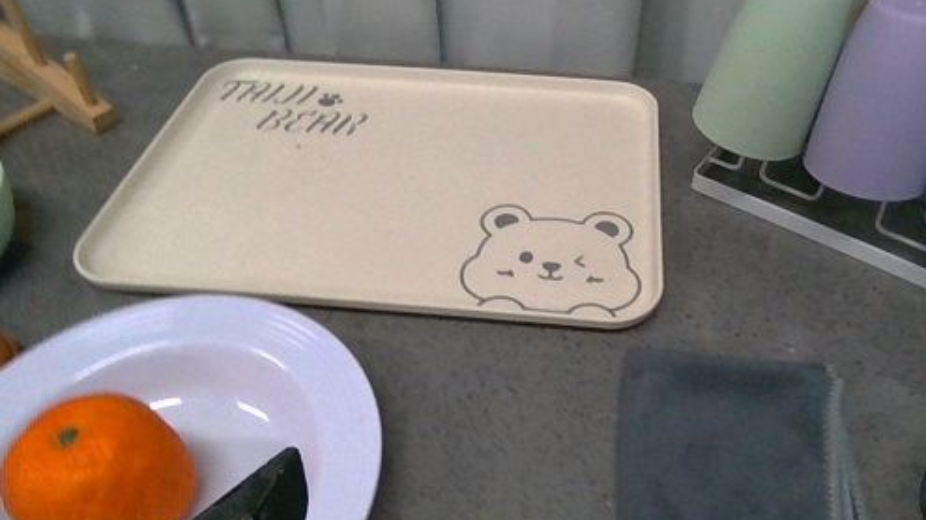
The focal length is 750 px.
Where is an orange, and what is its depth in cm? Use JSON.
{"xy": [96, 479], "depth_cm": 31.0}
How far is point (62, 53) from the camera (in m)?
0.670
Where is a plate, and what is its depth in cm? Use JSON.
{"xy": [375, 187], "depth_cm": 54.6}
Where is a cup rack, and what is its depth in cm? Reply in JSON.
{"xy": [882, 234], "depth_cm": 50.8}
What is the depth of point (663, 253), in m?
0.506
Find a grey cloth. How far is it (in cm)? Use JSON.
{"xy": [736, 464], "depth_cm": 38.2}
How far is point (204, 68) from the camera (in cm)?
65.6
